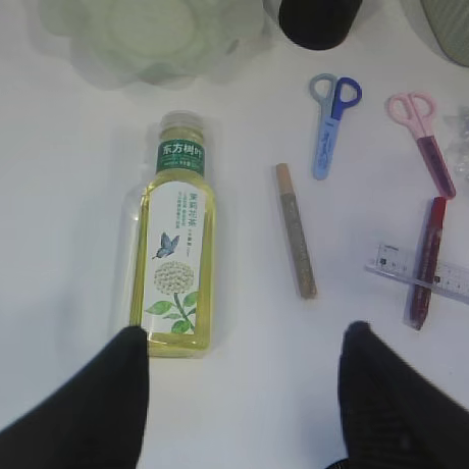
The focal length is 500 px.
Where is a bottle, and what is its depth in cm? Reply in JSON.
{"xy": [172, 282], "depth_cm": 35.9}
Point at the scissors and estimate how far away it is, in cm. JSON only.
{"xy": [333, 107], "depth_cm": 50.3}
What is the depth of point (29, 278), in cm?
40.7
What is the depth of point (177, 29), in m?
0.52
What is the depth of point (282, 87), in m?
0.51
